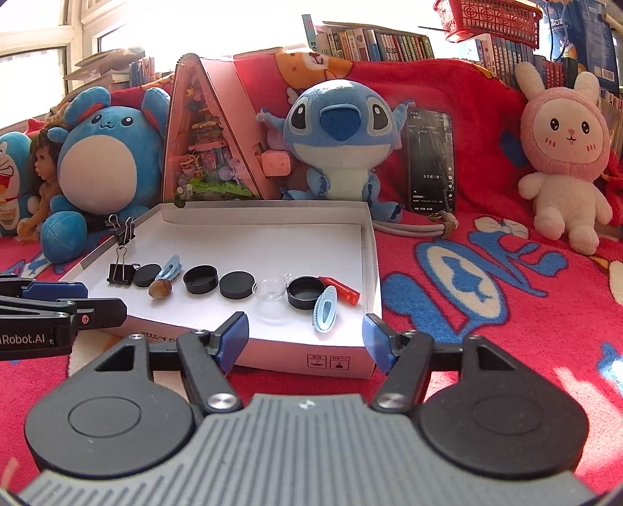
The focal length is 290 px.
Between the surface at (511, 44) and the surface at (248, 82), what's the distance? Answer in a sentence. That's roughly 48.1 centimetres.
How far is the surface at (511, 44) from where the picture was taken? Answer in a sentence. The surface at (511, 44) sits about 32.4 centimetres away.
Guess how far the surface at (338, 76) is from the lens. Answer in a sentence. That's 39.8 centimetres.
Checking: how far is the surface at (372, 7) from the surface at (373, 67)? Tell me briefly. Roughly 22.8 centimetres.
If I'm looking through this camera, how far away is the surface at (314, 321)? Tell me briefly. Estimated at 21.6 centimetres.
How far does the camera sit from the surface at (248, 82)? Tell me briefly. Looks like 40.8 centimetres.
